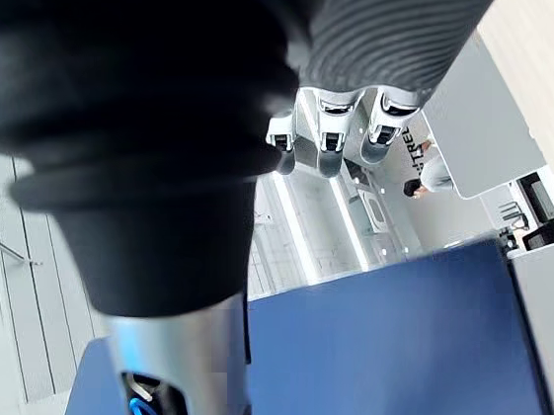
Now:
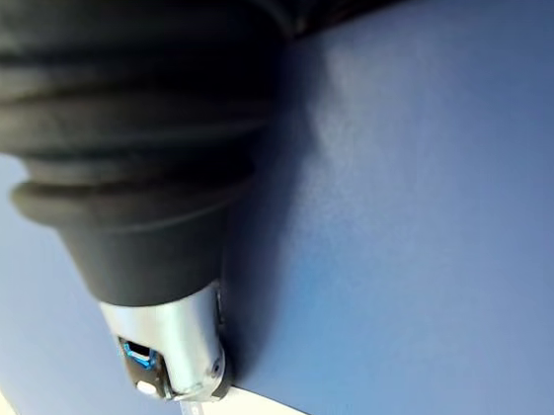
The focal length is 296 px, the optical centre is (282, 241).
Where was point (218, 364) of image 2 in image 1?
on the gripper
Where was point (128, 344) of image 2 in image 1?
on the gripper
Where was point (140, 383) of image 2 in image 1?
on the gripper
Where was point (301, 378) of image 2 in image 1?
out of view
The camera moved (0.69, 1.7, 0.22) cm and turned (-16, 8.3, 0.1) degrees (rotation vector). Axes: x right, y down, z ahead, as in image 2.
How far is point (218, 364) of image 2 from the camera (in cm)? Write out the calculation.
In image 1: it moves with the camera, so can't triangulate
Depth by eye: about 9.5 cm
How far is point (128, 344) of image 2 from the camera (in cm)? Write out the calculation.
In image 1: it moves with the camera, so can't triangulate
Depth by eye: about 7.8 cm
